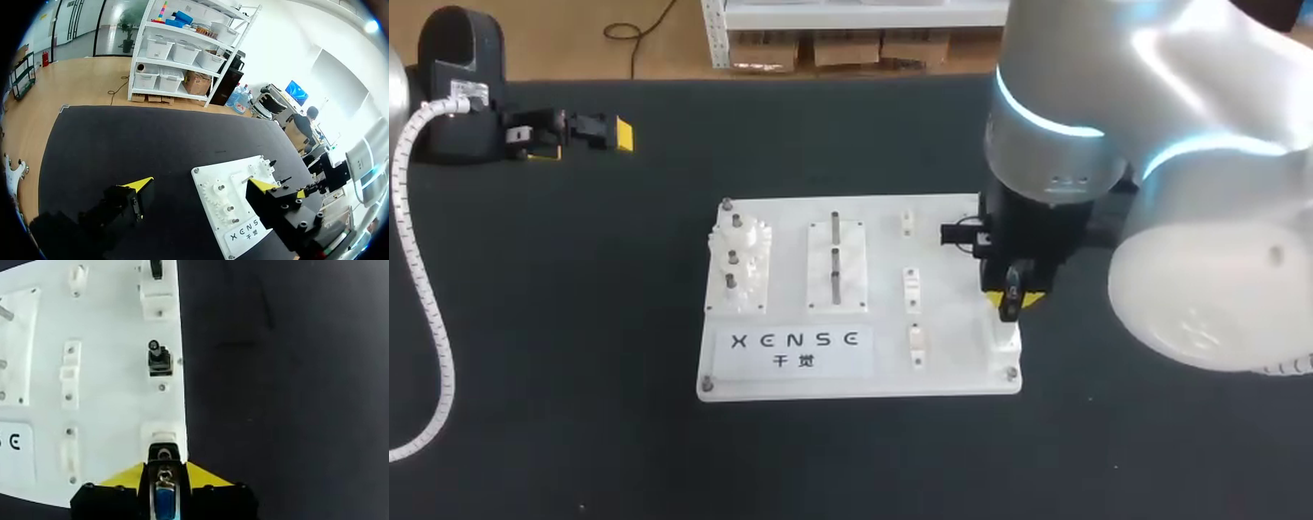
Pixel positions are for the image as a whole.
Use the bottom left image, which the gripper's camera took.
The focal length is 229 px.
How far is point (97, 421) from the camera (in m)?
0.175
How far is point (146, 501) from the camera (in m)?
0.089
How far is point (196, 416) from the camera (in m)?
0.184
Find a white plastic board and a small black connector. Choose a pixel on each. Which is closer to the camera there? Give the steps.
White plastic board: at (113, 293), depth ~ 19.0 cm
Small black connector: at (158, 358), depth ~ 15.4 cm
Compare the depths: 15.4 < 19.0
Closer to the camera: small black connector
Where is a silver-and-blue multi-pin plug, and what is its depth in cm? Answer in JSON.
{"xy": [164, 504], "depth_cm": 9.2}
